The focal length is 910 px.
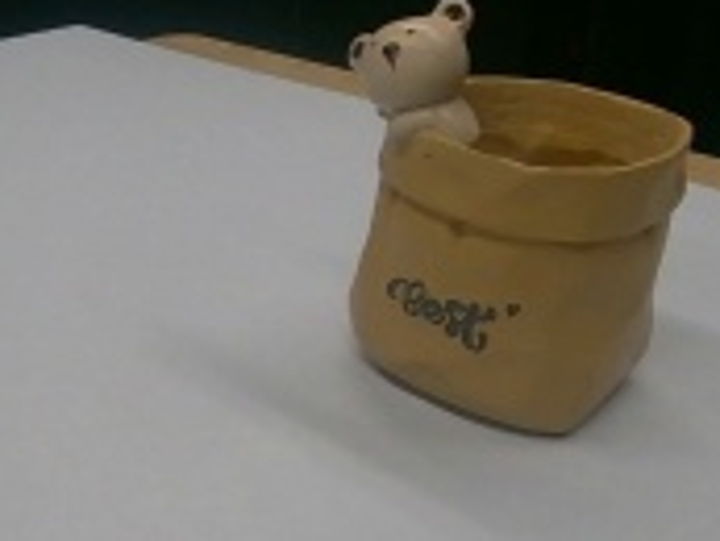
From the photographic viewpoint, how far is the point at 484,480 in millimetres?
234

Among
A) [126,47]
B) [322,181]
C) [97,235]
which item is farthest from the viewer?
[126,47]

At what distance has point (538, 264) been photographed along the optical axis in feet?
0.74

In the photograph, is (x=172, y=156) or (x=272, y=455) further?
(x=172, y=156)

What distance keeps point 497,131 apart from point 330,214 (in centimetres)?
11.8

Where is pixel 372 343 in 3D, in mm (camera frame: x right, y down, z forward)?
(3, 21, 267)

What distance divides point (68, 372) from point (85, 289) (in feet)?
0.18

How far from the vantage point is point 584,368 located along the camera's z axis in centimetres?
24.3

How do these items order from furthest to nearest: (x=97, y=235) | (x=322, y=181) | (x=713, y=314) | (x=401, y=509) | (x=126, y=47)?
1. (x=126, y=47)
2. (x=322, y=181)
3. (x=97, y=235)
4. (x=713, y=314)
5. (x=401, y=509)

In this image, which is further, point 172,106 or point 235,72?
point 235,72

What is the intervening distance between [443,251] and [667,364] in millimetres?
96

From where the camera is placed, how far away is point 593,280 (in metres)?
0.23

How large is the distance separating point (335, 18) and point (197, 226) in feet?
4.31

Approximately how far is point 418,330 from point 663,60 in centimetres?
164.4

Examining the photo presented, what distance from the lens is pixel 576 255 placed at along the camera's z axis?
8.86 inches

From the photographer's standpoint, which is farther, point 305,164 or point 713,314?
point 305,164

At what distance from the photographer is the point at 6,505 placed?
0.21m

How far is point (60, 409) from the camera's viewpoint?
0.826ft

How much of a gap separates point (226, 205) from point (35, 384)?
14.6 cm

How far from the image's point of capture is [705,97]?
6.008 ft

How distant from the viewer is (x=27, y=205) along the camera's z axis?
0.38m

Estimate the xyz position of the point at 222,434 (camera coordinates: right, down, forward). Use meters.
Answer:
(-0.038, 0.045, 0.245)

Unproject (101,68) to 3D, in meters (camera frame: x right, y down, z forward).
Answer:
(-0.172, -0.134, 0.588)
